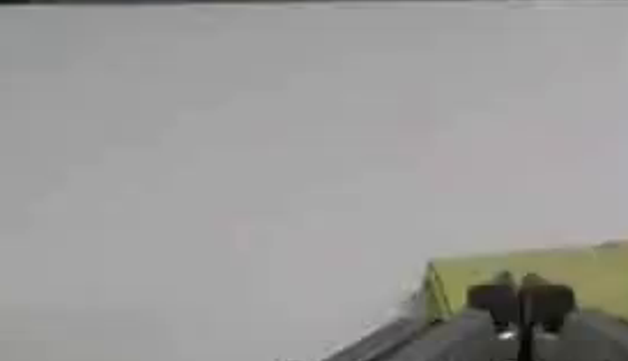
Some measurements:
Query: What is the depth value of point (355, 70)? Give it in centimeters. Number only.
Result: 47.2
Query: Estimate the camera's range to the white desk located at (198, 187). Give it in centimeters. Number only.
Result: 36.5
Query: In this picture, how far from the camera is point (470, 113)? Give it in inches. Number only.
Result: 16.3
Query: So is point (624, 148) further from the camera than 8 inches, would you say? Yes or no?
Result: yes
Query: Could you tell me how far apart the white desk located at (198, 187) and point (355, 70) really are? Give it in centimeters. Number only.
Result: 15.0
